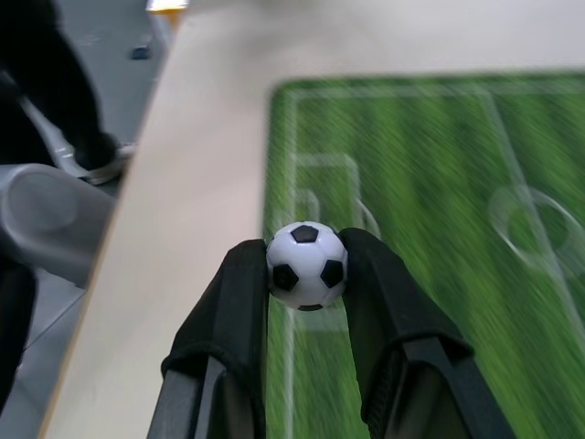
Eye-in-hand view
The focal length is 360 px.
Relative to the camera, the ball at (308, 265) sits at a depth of 84 millimeters.
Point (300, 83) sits 213 millimeters from the camera.
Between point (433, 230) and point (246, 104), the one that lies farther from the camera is point (246, 104).
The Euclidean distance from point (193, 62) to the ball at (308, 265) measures 194 millimeters.
